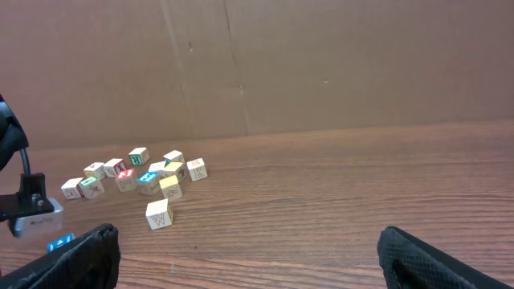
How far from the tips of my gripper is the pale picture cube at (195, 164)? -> The pale picture cube at (195, 164) lies roughly 41.5 cm from the fingertips.
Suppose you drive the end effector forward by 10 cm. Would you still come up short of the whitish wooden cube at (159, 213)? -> yep
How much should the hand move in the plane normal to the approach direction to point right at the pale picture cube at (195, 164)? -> The in-plane displacement from the gripper axis to the pale picture cube at (195, 164) amounts to 11.5 cm left and 17.1 cm down.
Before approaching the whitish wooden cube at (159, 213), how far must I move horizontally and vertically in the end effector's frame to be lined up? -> To line the gripper up with the whitish wooden cube at (159, 213) in its own frame, it should move 14.1 cm left and 17.9 cm down.
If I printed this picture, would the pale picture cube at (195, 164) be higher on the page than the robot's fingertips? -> Yep.
